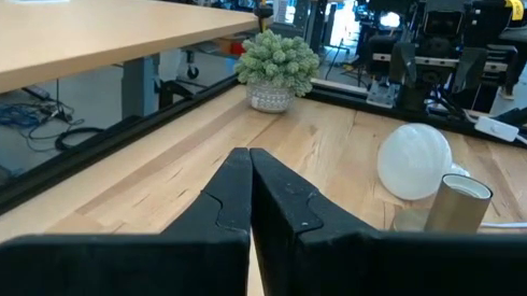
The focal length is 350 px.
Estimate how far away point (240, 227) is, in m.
0.060
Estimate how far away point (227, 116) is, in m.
0.649
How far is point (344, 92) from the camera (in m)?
0.785
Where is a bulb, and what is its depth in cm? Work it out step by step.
Location: (414, 155)
Endpoints: (391, 192), (436, 129)
Span in the image = sqrt((436 - 391)**2 + (192 - 129)**2) = 77 px
True span ~ 9.5 cm
Depth = focal length * true span / span in the image = 350 * 9.5 / 77 = 43.2 cm
